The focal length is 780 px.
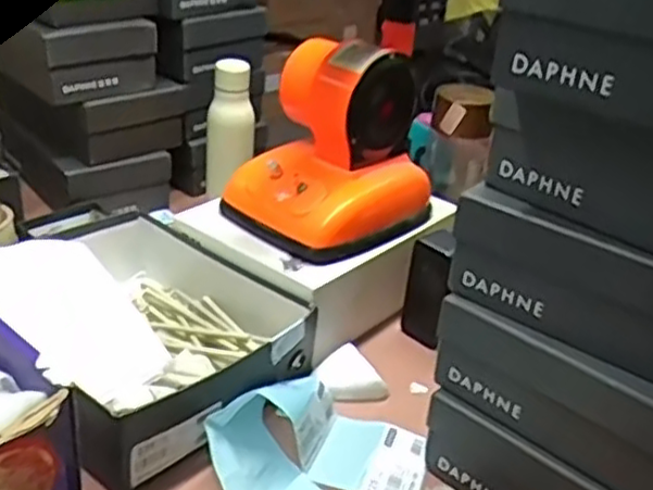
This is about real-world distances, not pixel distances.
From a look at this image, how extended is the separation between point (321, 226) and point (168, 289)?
0.704 ft

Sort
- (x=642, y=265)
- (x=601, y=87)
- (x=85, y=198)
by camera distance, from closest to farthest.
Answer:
(x=601, y=87) < (x=642, y=265) < (x=85, y=198)

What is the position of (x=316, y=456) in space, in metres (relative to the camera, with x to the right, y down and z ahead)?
(-0.009, 0.198, 0.722)

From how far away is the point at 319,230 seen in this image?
82.9 cm

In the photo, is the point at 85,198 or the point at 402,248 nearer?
the point at 402,248

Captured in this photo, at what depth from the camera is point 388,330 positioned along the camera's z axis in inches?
35.66

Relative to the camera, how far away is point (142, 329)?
0.756m

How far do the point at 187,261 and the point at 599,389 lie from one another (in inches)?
19.48

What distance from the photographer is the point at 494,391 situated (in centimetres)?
65.5

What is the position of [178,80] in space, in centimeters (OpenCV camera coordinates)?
(-20.6, -22.8, 107.8)

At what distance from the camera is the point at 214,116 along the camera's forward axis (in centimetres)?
105.8

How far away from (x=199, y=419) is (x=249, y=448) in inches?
2.27

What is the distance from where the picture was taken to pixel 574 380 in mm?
600

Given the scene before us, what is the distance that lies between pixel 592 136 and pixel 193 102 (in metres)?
0.682

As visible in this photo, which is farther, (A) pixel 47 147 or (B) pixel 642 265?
(A) pixel 47 147

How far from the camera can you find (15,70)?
1.026 metres

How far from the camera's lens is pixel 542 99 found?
54.9cm

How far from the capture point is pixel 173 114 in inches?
43.24

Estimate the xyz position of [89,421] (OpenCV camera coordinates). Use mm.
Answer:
(-200, 149, 648)

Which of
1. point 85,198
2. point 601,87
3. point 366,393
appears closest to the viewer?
point 601,87

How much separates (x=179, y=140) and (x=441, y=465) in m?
0.623

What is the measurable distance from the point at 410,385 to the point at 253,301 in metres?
0.192

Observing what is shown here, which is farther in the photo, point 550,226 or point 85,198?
point 85,198
